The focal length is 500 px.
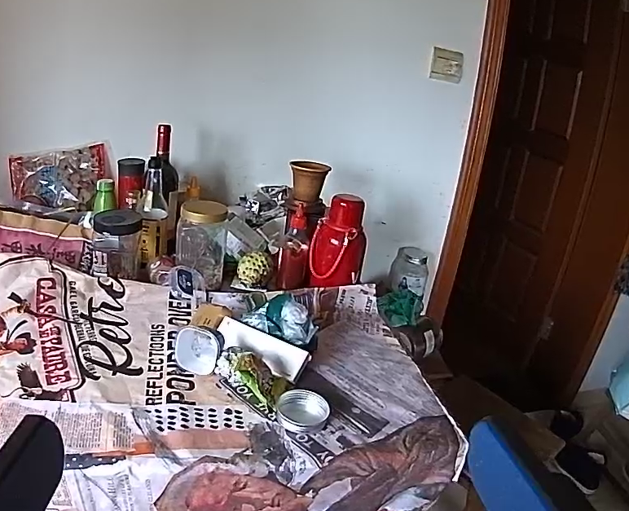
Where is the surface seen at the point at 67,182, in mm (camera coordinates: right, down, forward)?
(-572, -176, 1059)

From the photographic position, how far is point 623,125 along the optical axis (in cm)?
157.7

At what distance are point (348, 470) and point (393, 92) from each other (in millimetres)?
926

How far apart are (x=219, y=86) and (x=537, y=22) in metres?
1.549

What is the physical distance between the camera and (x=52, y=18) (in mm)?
934

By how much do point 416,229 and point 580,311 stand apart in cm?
96.3

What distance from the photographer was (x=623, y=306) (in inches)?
65.88

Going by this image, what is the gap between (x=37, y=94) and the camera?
99.3 cm

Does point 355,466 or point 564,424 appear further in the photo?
point 564,424

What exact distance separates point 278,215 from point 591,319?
54.05 inches

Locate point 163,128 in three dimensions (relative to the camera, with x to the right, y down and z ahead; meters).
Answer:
(-0.302, -0.261, 0.962)

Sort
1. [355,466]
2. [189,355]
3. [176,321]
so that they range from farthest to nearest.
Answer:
[176,321]
[189,355]
[355,466]

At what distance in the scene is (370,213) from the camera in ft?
4.350

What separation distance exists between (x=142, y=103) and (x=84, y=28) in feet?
0.760

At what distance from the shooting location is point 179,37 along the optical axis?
1.032 meters

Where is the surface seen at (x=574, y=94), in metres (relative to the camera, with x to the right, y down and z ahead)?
(1.067, -0.655, 1.767)

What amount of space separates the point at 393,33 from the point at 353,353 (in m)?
0.786

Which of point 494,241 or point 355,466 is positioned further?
point 494,241

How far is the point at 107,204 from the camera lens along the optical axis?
989 millimetres

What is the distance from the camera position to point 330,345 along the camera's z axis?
2.702 feet

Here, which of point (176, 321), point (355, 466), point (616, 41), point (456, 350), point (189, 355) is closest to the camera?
point (355, 466)

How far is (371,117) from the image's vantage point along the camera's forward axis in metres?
1.218
